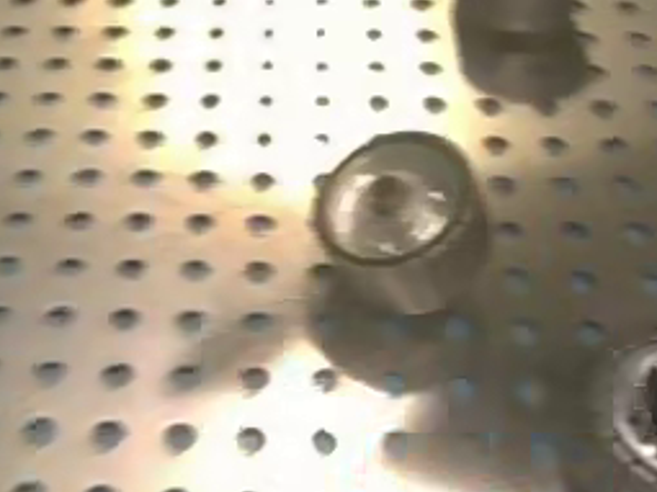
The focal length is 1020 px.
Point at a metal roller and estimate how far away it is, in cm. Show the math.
Position in the image: (398, 207)
Endpoints: (359, 151), (455, 294)
Span in pixels = sqrt((455 - 359)**2 + (294 - 151)**2) = 172 px
Real span ~ 3.8 cm
Distance = focal length * real span / span in pixels = 1020 * 3.8 / 172 = 22.5 cm
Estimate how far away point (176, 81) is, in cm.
27.7
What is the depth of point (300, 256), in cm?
23.9
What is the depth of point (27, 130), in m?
0.27
